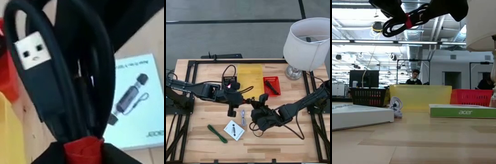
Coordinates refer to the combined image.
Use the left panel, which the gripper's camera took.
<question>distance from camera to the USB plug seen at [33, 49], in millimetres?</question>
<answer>Its depth is about 102 millimetres.</answer>
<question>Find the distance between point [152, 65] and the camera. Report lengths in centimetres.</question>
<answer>Depth: 34.0 centimetres.</answer>
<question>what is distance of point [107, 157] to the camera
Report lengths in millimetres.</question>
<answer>Around 89 millimetres.</answer>
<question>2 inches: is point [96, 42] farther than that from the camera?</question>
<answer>Yes</answer>
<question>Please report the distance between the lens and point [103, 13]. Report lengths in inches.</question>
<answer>Maybe 4.2 inches.</answer>
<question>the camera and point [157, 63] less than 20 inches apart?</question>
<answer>Yes</answer>
